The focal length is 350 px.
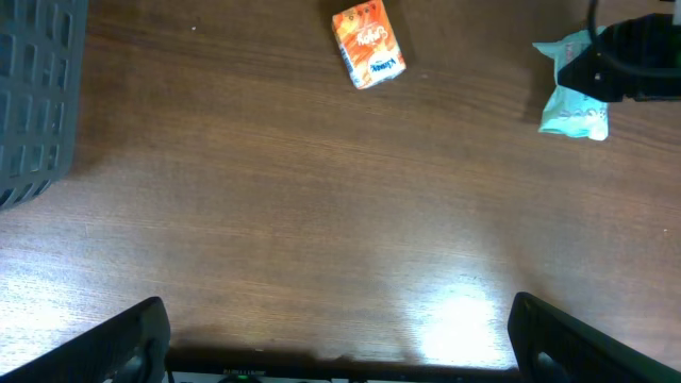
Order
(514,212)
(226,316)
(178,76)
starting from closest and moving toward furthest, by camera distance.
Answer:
(178,76)
(226,316)
(514,212)

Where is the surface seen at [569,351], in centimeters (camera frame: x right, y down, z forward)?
(4.7, 3.3, 7.1)

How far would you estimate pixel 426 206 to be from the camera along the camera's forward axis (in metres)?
0.404

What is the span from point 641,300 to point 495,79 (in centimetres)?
37.2

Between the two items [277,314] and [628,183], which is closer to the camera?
[277,314]

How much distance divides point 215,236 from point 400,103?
249 millimetres

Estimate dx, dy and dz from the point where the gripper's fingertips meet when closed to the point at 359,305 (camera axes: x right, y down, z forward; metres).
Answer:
(0.022, 0.100, 0.312)

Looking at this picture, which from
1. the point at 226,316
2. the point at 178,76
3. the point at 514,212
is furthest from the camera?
the point at 514,212

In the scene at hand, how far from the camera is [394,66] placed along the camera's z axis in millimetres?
353

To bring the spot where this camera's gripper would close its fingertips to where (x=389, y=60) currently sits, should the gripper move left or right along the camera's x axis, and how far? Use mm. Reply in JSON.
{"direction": "right", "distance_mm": 50}

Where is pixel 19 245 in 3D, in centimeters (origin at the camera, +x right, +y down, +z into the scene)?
(-32.2, 5.3, 34.2)

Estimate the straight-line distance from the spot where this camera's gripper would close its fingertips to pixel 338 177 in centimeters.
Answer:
29.3

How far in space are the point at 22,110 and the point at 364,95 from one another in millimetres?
291

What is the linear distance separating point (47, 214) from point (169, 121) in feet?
0.501

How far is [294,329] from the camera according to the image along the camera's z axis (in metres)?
0.398

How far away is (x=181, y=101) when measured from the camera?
13.73 inches

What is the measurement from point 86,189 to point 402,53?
0.358 metres

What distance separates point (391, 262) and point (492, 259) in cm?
13.0

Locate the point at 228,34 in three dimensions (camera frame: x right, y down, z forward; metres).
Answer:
(-0.114, -0.159, 0.347)

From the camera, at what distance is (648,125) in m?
0.436

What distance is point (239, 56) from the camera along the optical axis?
35.2 cm

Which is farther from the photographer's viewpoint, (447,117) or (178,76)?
(447,117)

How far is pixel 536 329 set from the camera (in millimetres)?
82

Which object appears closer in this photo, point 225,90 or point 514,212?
point 225,90

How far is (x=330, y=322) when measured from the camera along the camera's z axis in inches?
15.91

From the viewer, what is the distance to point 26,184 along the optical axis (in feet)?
0.880

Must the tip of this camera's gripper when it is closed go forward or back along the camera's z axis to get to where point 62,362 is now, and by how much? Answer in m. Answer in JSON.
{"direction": "back", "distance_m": 0.033}
